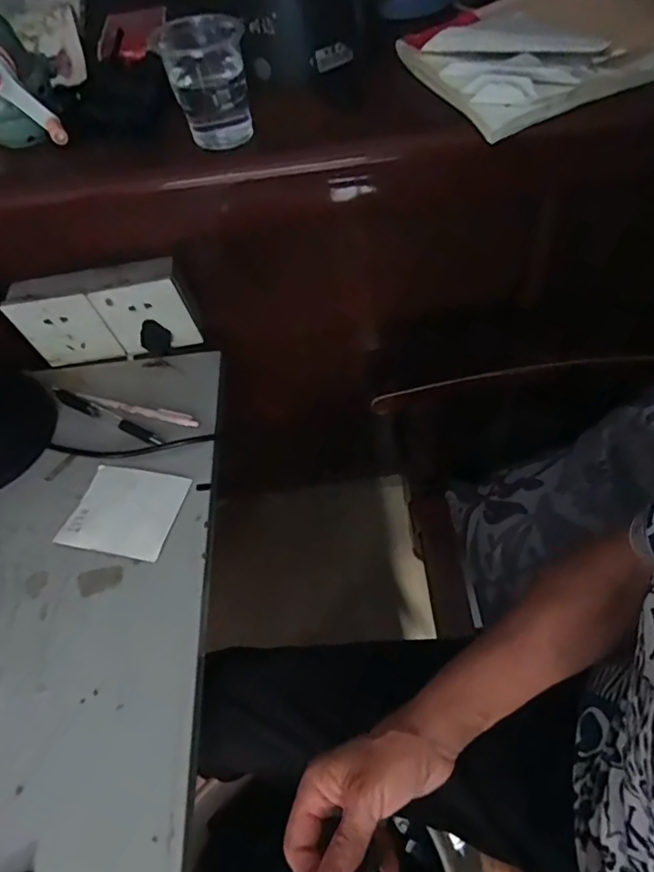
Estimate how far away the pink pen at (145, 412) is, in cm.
53.8
